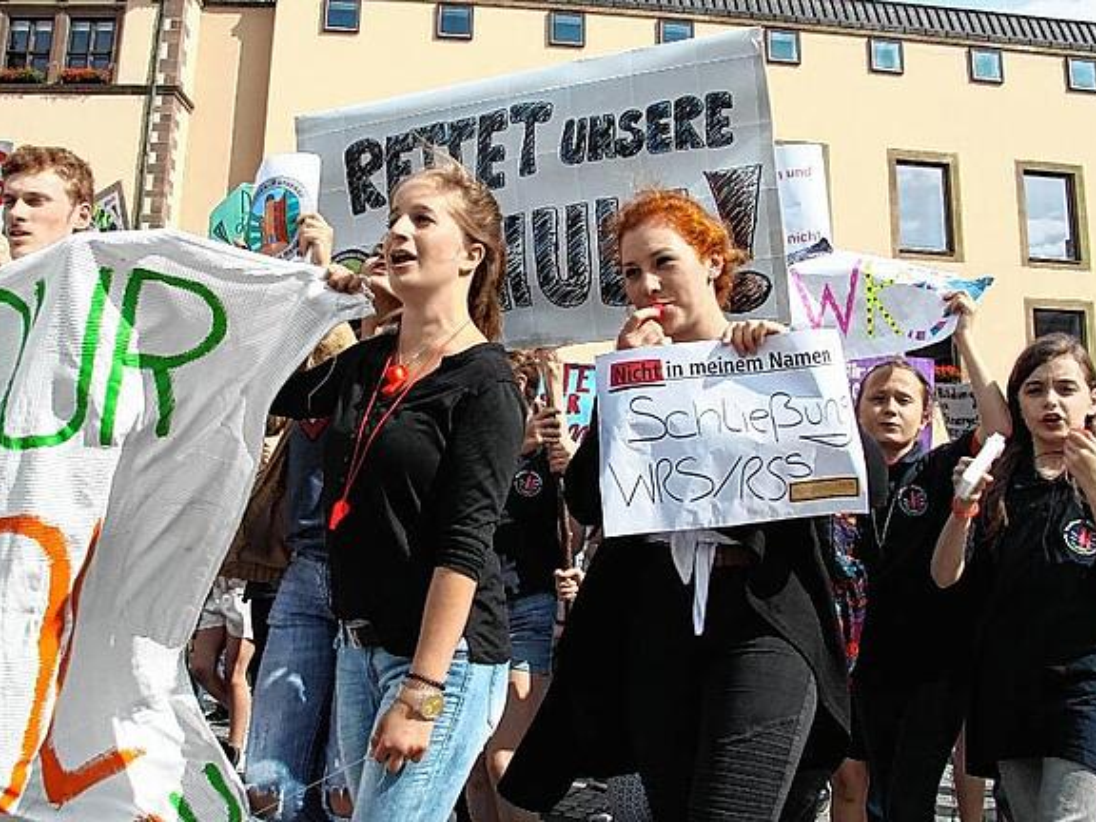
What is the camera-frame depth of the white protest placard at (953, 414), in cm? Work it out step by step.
Edge pixels: (951, 383), (951, 440)
Actual span across the line of sight ≈ 34.4 cm
Span in pixels = 440 - 383 = 57 px
Focal length ≈ 1300 px
Distance from the camera = focal length × actual span / span in pixels = 1300 × 34.4 / 57 = 784.6 cm
